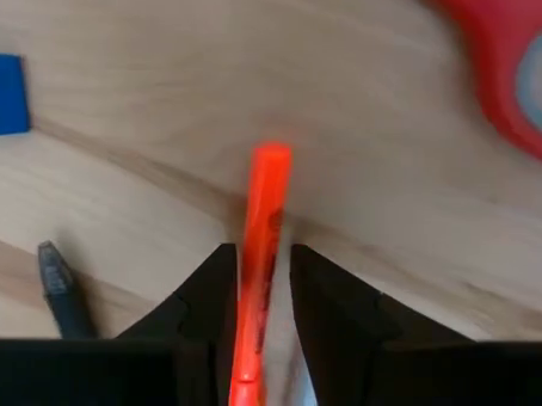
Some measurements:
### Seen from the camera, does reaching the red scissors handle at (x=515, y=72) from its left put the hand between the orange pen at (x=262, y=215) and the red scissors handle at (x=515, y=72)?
Yes

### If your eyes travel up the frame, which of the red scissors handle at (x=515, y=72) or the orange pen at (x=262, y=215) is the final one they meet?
The red scissors handle

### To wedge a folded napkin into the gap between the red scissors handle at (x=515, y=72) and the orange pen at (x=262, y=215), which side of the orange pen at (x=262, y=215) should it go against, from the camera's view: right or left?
Right

